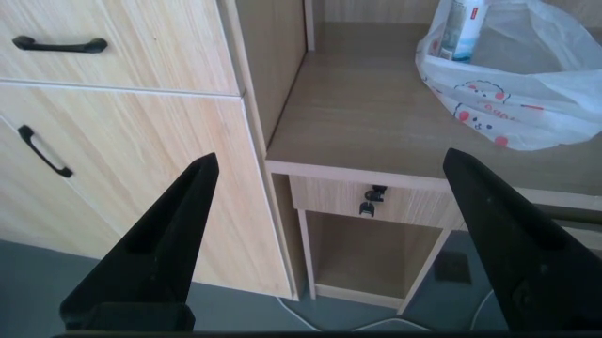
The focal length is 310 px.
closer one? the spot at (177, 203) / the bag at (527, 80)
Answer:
It looks like the spot at (177, 203) is nearer.
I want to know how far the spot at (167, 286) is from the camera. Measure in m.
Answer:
Somewhere near 0.088 metres.
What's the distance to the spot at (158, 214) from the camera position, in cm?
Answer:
9.6 centimetres from the camera.
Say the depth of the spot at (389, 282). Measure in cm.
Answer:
Looks like 91.3 centimetres.
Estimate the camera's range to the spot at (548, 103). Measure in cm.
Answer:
Somewhere near 40.2 centimetres.
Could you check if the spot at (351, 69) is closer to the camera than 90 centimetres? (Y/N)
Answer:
Y
